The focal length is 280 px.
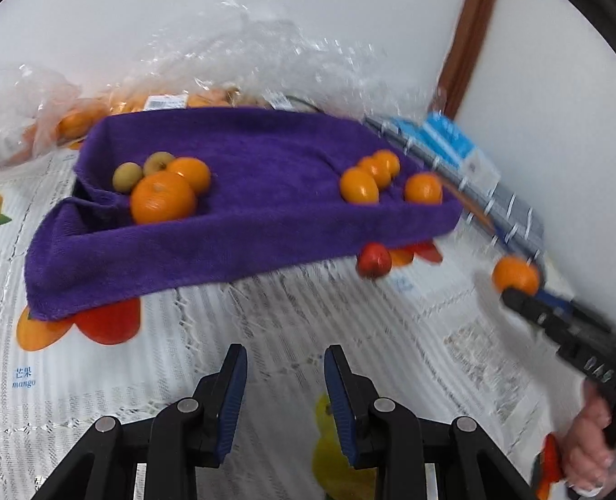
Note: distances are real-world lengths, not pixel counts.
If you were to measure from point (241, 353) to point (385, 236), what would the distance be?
0.142m

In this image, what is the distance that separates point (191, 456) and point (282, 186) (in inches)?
8.20

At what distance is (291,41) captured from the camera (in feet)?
1.228

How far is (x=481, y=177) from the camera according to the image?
0.366 meters

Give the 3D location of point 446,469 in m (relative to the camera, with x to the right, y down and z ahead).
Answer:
(0.042, 0.061, 0.054)

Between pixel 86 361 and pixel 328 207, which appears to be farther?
pixel 328 207

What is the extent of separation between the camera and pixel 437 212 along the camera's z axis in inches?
8.96

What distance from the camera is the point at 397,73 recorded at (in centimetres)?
52.9

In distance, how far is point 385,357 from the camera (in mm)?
144

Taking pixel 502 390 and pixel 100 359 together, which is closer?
pixel 100 359

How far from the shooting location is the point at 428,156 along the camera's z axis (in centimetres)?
32.2

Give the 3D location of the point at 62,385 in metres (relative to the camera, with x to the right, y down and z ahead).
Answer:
(-0.112, 0.059, 0.079)

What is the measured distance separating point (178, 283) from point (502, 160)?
0.727 m

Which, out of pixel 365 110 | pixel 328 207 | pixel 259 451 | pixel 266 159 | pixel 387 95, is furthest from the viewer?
pixel 387 95

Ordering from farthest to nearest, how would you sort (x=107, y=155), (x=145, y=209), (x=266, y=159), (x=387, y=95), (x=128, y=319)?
(x=387, y=95), (x=266, y=159), (x=107, y=155), (x=145, y=209), (x=128, y=319)

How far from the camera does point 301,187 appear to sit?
0.784 ft

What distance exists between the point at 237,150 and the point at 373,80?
1.365ft

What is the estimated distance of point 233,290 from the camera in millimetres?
151

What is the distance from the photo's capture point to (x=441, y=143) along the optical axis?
403 millimetres

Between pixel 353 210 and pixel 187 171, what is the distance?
0.373ft

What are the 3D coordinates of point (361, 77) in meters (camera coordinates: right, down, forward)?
(0.109, -0.338, 0.464)

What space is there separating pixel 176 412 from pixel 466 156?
1.415ft

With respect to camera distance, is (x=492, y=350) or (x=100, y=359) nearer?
(x=100, y=359)
